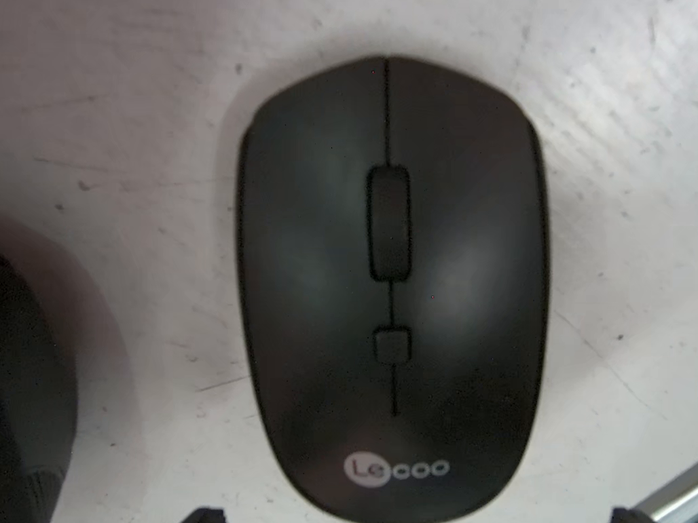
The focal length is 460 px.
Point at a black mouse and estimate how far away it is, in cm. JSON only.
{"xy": [392, 205], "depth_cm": 7.4}
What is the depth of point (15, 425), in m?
0.094
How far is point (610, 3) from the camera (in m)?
0.080
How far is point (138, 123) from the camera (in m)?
0.089
